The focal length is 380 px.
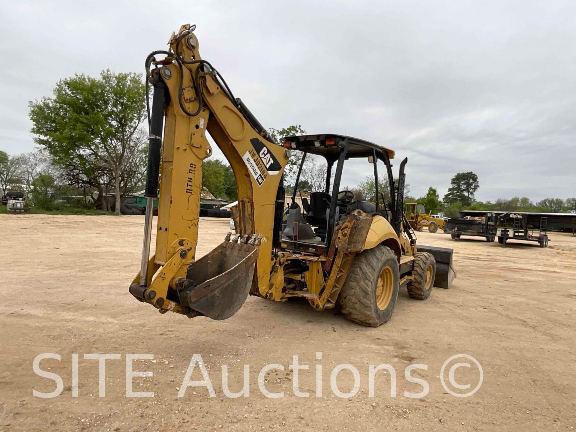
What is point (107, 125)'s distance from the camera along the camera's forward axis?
2834 centimetres

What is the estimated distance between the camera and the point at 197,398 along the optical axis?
9.48 ft

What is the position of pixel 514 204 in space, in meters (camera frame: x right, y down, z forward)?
(37.51, -1.92, 62.41)

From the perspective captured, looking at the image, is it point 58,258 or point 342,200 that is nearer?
point 342,200

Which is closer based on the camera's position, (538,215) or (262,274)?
(262,274)

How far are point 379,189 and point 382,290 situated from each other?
1.46 m

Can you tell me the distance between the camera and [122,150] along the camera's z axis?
29.6 meters

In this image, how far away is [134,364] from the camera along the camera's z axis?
11.1ft

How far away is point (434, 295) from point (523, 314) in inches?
58.7

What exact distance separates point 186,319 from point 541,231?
19235mm

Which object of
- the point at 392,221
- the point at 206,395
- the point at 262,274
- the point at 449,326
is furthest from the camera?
the point at 392,221

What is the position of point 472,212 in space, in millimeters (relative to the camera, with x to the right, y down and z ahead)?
(10774, -184, 21906)

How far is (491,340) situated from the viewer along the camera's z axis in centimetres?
448

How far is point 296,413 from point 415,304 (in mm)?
3985

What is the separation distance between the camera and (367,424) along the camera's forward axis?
8.81 feet

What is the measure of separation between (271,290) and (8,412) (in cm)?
245

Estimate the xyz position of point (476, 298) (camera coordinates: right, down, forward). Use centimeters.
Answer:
(336, 147, 669)

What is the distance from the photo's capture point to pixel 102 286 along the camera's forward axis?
20.7 ft

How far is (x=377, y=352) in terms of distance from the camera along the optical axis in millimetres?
3979

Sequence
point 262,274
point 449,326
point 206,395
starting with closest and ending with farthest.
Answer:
point 206,395 < point 262,274 < point 449,326

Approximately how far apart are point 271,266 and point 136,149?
3065 centimetres

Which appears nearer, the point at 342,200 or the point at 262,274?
the point at 262,274

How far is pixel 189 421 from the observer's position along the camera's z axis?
8.52ft
